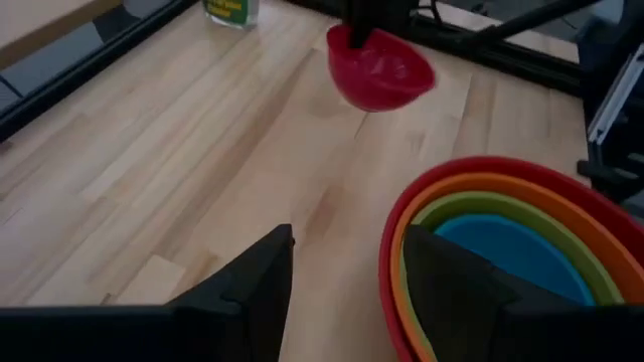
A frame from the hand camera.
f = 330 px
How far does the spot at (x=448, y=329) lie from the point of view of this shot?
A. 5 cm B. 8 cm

B.

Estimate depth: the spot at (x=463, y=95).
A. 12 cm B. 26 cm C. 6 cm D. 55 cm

D.

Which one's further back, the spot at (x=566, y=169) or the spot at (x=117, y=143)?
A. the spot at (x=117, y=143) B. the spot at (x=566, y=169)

B.

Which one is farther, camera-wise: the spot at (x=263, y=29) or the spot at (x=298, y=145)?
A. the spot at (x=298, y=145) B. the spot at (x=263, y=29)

B.

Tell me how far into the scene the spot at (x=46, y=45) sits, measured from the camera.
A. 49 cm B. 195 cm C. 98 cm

A.

